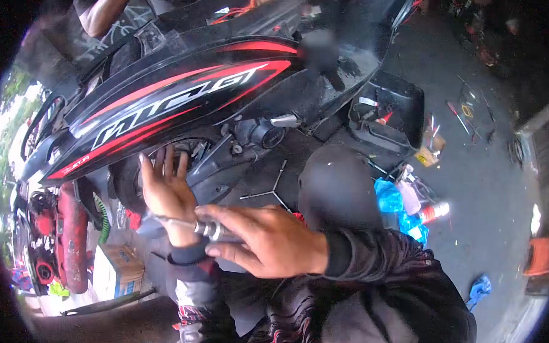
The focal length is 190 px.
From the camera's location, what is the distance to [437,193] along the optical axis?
64.5 cm

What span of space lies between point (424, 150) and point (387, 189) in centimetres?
27.2

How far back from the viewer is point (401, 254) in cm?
23.9

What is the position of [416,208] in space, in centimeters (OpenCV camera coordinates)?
(60.1, 15.5, 63.0)

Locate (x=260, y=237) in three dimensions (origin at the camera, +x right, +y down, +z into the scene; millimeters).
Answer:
(-14, 62, 173)

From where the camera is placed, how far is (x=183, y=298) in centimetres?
26.1

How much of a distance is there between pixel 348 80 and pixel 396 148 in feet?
1.114

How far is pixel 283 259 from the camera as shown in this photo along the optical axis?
0.183 meters

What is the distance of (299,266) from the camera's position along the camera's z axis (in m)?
0.196

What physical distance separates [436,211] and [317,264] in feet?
2.501

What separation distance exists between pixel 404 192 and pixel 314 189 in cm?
61.2

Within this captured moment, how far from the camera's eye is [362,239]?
0.774ft

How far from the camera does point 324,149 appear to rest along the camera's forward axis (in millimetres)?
300

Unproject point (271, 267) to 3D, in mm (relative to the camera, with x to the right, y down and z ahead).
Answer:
(-4, 101, 181)

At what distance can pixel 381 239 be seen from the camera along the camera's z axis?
252 mm

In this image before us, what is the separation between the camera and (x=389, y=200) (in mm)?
651
